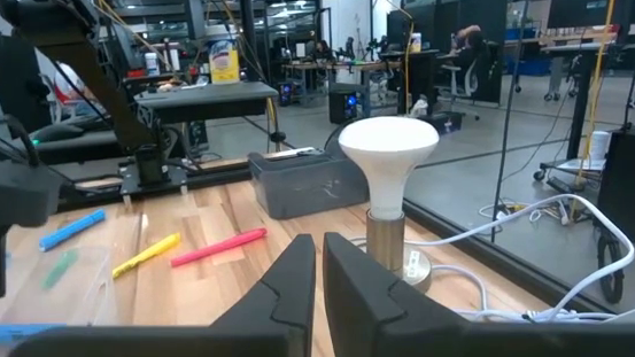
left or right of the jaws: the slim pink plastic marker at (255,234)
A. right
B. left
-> B
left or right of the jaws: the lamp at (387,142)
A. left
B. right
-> B
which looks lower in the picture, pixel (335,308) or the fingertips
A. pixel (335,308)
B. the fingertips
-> A
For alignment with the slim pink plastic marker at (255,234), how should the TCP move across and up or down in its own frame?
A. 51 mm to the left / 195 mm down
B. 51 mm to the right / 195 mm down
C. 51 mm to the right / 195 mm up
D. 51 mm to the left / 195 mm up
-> A
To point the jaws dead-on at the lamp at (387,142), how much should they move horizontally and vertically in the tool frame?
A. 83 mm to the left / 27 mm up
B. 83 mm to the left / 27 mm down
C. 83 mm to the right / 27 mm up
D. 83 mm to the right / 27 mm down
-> D
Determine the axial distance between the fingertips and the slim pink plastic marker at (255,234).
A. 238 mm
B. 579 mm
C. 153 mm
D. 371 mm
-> D
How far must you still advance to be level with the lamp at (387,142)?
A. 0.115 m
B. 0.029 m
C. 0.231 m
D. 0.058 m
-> C
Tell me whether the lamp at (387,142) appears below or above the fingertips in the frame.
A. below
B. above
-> B
